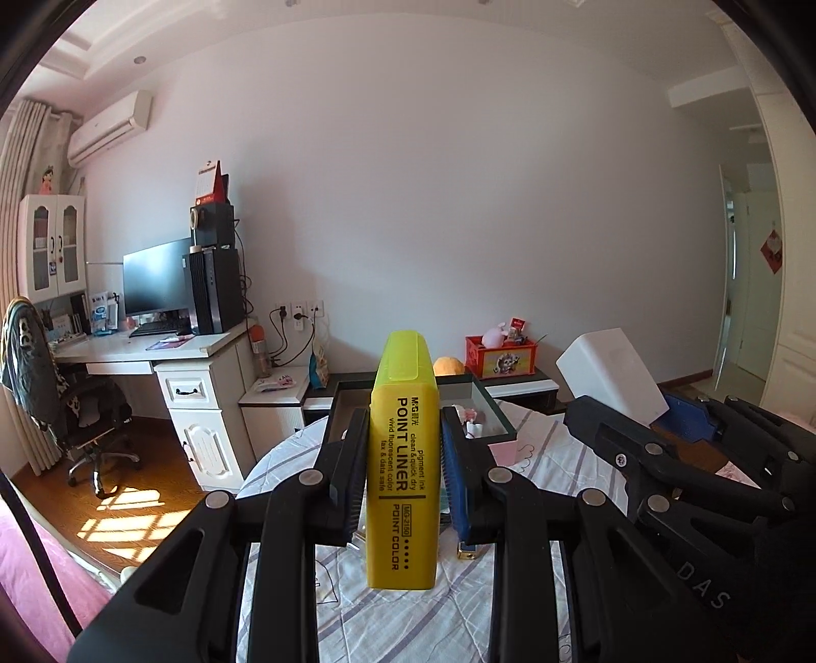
The yellow highlighter is roughly 2.3 cm across.
The adapter appears at a camera distance of 11.0 cm.
Checking the white desk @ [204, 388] against the yellow highlighter, the one with less depth is the yellow highlighter.
Measured point to point, the adapter @ [612, 373] and the white desk are 127.4 cm apart.
